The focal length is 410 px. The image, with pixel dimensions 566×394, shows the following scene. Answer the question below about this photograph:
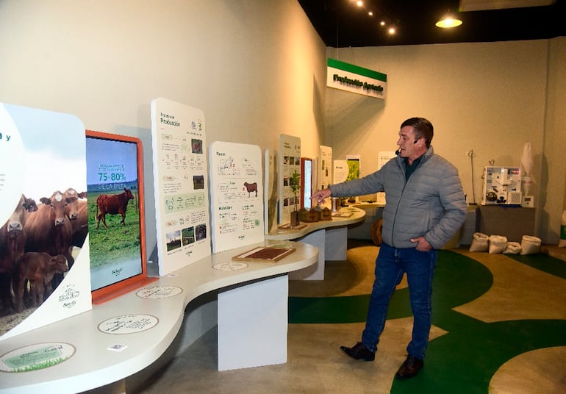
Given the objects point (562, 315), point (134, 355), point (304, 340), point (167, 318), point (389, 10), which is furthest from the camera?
point (389, 10)

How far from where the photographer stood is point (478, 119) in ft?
25.2

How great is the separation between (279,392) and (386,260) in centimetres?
109

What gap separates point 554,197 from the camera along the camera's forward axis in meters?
7.48

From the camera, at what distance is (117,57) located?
2.12 m

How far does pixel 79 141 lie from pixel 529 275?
5.61 m

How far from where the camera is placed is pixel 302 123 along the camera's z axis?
597cm

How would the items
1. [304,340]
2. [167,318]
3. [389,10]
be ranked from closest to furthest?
[167,318], [304,340], [389,10]

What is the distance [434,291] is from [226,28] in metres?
3.47

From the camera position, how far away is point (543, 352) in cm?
313

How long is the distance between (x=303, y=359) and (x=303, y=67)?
13.9ft

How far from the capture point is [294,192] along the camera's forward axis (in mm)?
4125

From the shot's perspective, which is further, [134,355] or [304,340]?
[304,340]

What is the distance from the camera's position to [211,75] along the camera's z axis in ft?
10.2

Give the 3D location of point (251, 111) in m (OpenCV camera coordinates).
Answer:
(-0.30, -0.82, 3.92)

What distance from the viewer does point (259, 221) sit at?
291cm

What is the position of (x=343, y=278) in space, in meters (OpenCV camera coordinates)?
(0.74, 1.00, 4.99)

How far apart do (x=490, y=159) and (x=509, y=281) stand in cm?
342

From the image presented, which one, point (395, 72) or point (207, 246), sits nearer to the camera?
point (207, 246)

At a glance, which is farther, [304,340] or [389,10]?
[389,10]

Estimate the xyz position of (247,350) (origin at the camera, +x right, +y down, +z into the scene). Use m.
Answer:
(-0.24, 1.02, 2.74)

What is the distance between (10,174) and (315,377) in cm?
215

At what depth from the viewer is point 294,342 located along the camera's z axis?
315 centimetres
